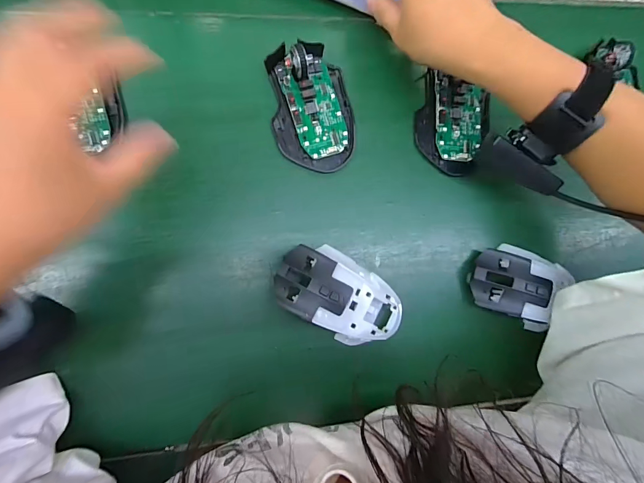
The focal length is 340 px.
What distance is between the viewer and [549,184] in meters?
0.29

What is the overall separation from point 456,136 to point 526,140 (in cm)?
6.4

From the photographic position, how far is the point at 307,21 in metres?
0.32

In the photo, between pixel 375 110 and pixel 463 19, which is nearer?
pixel 463 19

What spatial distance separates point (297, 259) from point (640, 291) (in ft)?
0.80

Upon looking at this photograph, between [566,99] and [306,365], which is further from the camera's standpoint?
[306,365]

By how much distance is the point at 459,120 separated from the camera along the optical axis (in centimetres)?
32.9

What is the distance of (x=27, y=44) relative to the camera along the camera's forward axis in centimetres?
16.8

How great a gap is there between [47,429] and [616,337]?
408 millimetres

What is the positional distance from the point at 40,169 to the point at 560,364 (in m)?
0.37

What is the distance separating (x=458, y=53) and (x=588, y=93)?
0.305 feet

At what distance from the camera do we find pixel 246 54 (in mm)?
312

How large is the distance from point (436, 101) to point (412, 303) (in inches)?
7.64

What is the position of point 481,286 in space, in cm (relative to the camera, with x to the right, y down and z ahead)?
(14.6, 4.1, 31.4)

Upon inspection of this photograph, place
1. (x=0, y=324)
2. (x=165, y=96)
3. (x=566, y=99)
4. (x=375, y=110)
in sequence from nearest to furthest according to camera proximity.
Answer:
(x=0, y=324)
(x=566, y=99)
(x=165, y=96)
(x=375, y=110)

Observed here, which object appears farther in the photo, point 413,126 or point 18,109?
point 413,126

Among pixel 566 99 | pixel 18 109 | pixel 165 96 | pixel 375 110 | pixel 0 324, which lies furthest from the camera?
pixel 375 110

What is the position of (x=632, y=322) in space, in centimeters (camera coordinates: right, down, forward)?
(20.2, 5.3, 22.3)

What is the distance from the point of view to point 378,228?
320 millimetres

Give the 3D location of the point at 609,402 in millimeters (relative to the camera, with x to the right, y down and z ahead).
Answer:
(172, 96, 205)

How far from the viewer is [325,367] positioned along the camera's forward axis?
33.3cm

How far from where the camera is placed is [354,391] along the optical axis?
32.7cm

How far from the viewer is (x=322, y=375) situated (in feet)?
1.08
